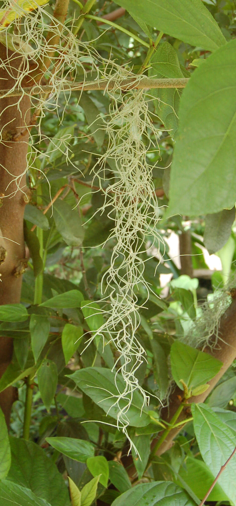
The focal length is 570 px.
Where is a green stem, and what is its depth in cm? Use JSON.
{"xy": [37, 302], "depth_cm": 90.7}
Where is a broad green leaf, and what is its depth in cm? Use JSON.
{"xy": [166, 95], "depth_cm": 64.2}
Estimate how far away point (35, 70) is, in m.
0.705
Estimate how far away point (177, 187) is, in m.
0.426
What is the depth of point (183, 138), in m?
0.428
